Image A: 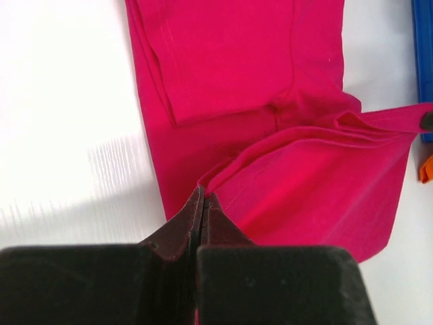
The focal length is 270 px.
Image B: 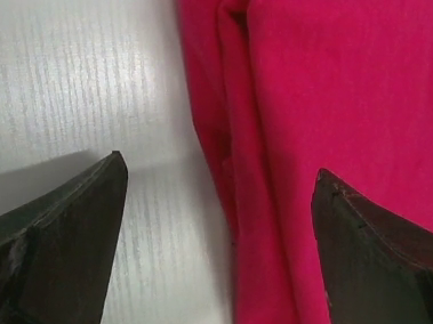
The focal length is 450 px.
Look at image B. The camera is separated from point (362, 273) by 3.7in.
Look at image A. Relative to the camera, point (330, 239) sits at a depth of 10.3in.
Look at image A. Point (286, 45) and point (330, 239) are 7.8in apart.
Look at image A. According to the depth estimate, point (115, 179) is 8.2in from the camera.
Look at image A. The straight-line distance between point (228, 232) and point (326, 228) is 7.5in.
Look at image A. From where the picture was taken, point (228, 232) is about 3.5in away.
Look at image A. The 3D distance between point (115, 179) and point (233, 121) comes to 4.4in.
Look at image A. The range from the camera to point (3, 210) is 7.2in.
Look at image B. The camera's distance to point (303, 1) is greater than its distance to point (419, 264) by 3.1in.
